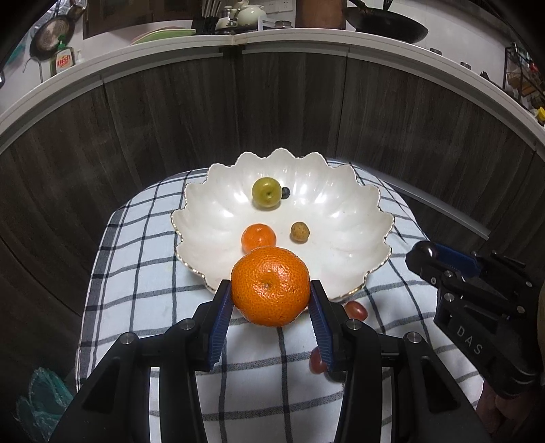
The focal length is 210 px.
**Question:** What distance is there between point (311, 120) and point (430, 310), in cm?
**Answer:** About 57.0 cm.

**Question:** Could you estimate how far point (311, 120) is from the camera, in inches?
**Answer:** About 21.9 in.

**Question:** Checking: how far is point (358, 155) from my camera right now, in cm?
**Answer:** About 54.7 cm.

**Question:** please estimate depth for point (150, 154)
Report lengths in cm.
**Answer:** About 47.9 cm.

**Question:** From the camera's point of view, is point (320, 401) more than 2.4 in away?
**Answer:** Yes.

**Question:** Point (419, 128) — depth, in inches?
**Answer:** About 15.1 in.

